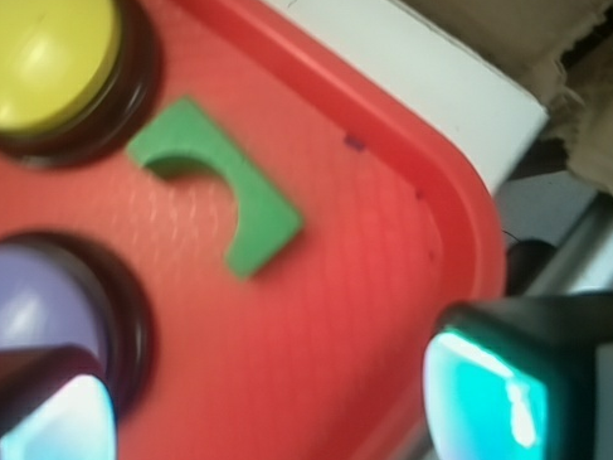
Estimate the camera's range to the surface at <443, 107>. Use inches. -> 6.9 in
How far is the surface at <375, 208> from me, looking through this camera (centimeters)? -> 16.7 cm
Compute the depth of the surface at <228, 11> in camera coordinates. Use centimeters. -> 15.6 cm
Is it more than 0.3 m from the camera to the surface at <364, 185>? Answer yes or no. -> no
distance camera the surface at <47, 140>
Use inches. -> 5.6 in
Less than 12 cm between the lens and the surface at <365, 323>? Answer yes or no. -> no
